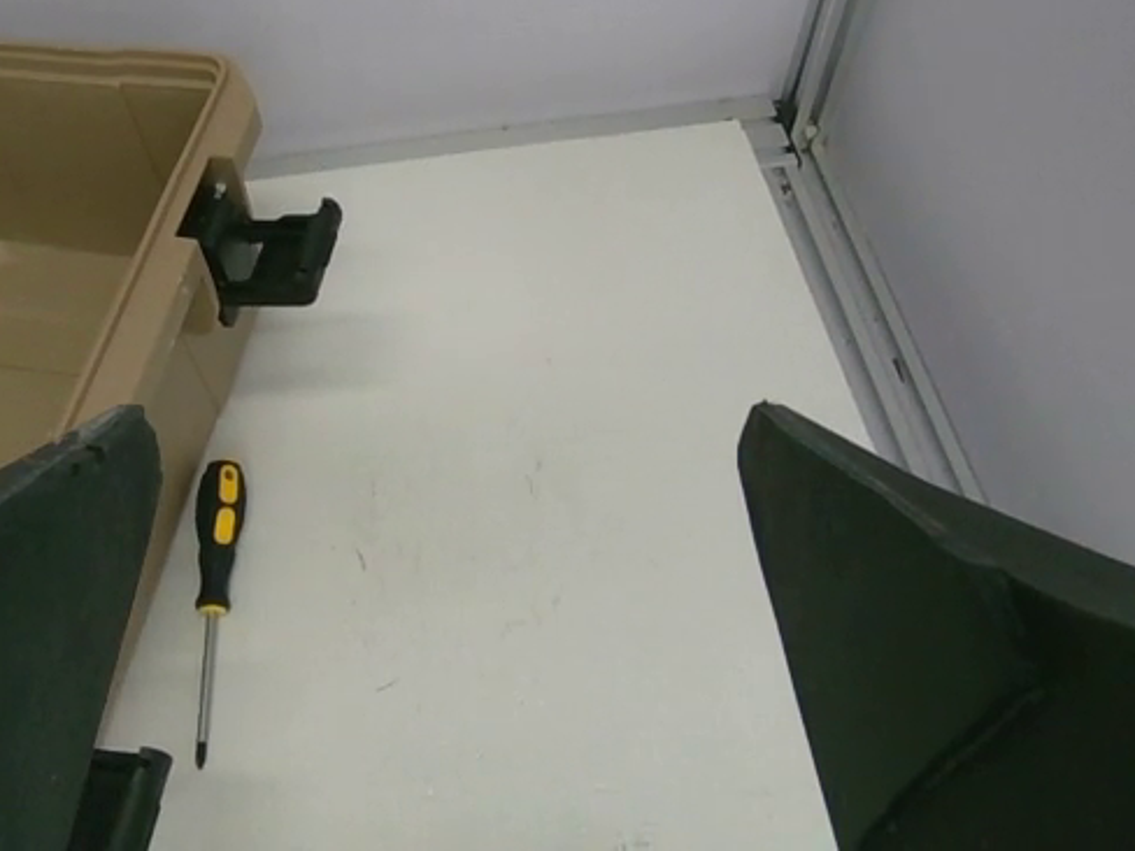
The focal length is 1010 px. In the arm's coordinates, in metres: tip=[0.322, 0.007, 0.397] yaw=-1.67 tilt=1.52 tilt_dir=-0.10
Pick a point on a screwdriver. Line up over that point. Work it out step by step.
Screwdriver: at (212, 601)
Going straight down, the gripper lands at: (499, 839)
Gap right in the picture ≈ -0.143 m
Gap up in the picture ≈ 0.108 m
Picture right, in the arm's axes = (cos(yaw), sin(yaw)) = (cos(-1.67), sin(-1.67)) = (-0.099, -0.995)
Picture up, in the arm's axes = (-sin(yaw), cos(yaw)) = (0.995, -0.099)
Move = gap right × picture right + gap up × picture up = -0.143 × (-0.099, -0.995) + 0.108 × (0.995, -0.099) = (0.122, 0.132) m
New position = tip + move = (0.322, 0.007) + (0.122, 0.132) = (0.444, 0.139) m
Distance to move = √(0.122² + 0.132²) = 0.180 m
Lined up before moving (within 0.02 m)? 0.180 ≥ 0.02, so no
